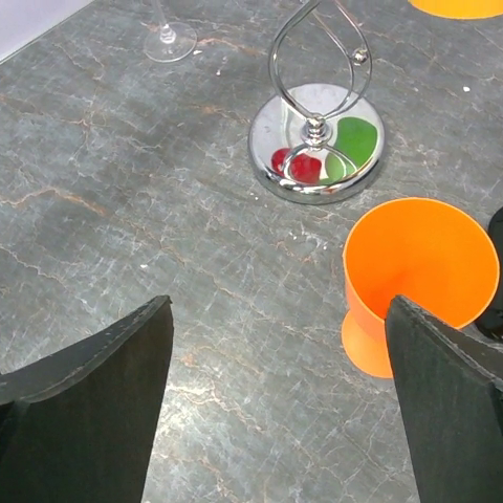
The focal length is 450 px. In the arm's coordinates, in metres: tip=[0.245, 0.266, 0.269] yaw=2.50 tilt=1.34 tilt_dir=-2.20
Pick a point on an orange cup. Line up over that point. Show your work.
Orange cup: at (420, 252)
Going straight down, the gripper lands at: (306, 405)
Offset right in the image: about 0.083 m
Offset up in the image: about 0.082 m
Image right, in the arm's axes = (cos(yaw), sin(yaw)) = (cos(2.50), sin(2.50)) = (-0.801, 0.598)
Image up, in the arm's axes = (-sin(yaw), cos(yaw)) = (-0.598, -0.801)
Move = offset right * image right + offset up * image up = 0.083 * (-0.801, 0.598) + 0.082 * (-0.598, -0.801) = (-0.116, -0.016) m
Target = tip + move = (0.245, 0.266) + (-0.116, -0.016) = (0.129, 0.250) m
Length of the move = sqrt((-0.116)^2 + (-0.016)^2) = 0.117 m
Lined up before moving (within 0.02 m)? 0.117 >= 0.02, so no
